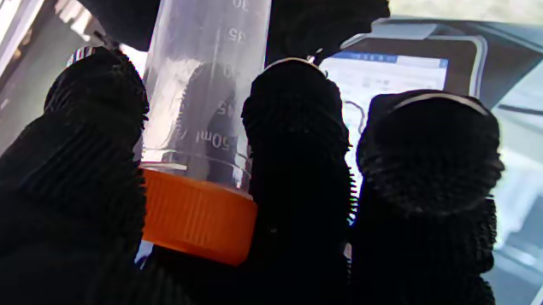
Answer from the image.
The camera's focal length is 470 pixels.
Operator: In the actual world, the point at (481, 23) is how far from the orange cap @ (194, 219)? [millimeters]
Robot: 764 millimeters
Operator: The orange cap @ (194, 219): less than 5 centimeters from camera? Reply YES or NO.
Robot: NO
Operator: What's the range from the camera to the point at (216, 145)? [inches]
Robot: 4.5 inches
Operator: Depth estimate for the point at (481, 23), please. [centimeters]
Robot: 76.3 centimeters
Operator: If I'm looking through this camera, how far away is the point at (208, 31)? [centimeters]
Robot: 11.4 centimeters
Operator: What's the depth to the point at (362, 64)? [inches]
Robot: 34.4 inches
